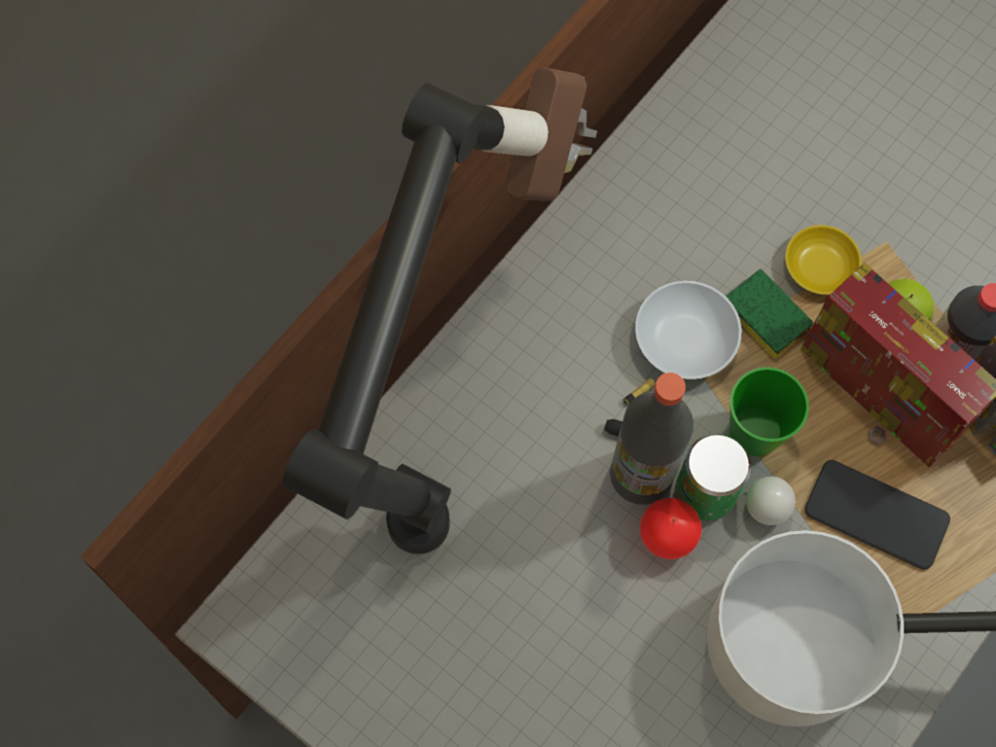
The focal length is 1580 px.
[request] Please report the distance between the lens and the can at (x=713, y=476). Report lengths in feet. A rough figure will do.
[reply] Approximately 6 feet.
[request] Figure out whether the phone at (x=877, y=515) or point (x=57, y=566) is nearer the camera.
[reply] The phone at (x=877, y=515) is closer to the camera.
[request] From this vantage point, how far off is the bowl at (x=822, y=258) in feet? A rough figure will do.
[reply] It's 7 feet away.
